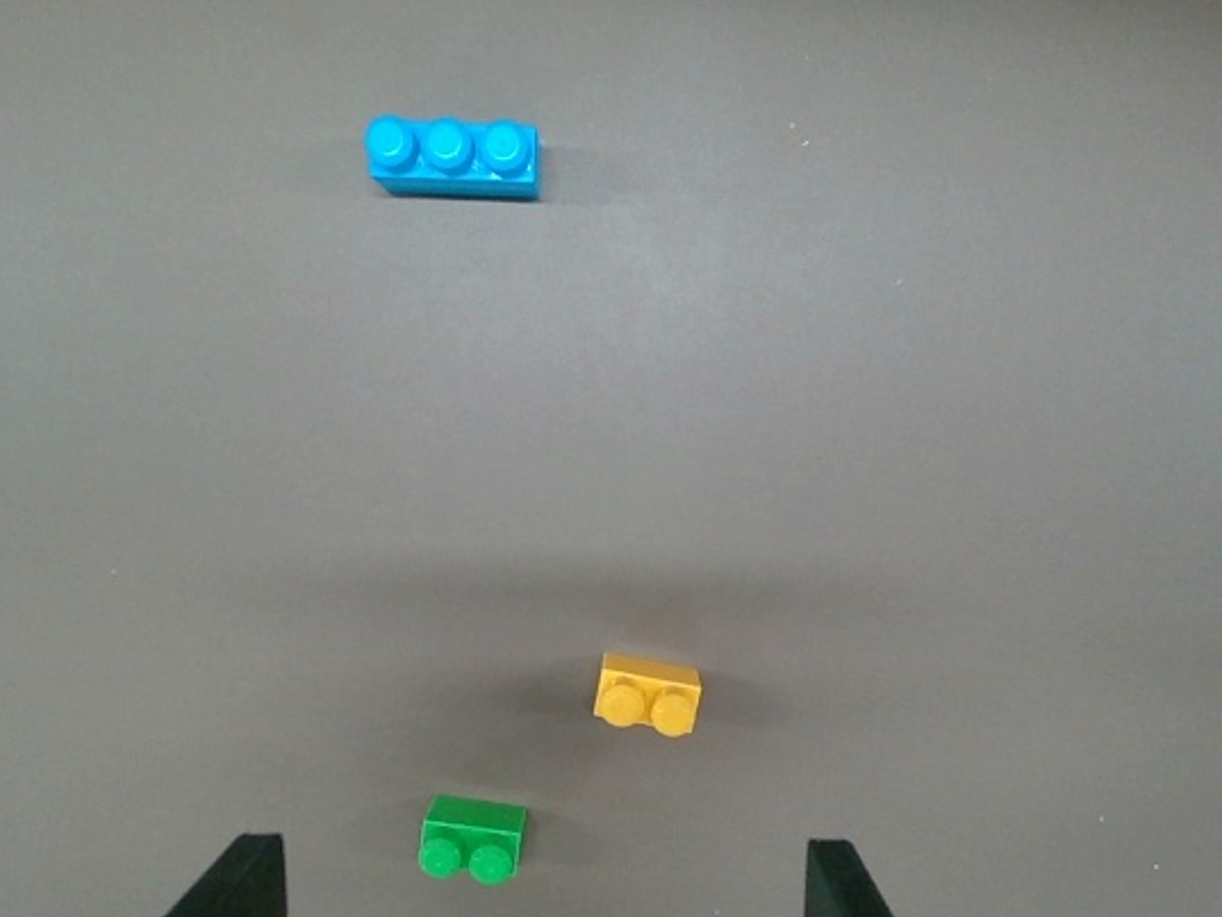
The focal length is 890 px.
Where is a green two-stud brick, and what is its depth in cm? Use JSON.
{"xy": [474, 840], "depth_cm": 55.2}
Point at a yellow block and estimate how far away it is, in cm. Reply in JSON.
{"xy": [647, 695], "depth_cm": 53.9}
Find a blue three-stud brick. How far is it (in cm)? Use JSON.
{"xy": [453, 153], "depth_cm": 48.5}
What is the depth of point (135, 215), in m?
0.537
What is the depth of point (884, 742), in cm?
58.5
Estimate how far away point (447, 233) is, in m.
0.539
